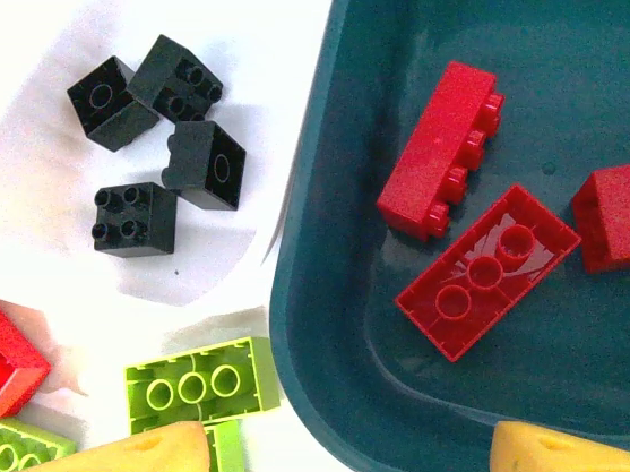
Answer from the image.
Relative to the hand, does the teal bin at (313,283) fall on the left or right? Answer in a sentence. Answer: The teal bin at (313,283) is positioned to the gripper's left.
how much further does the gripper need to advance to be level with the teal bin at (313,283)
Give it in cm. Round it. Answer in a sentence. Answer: The approach depth from the fingertips to the teal bin at (313,283) is about 6 cm.
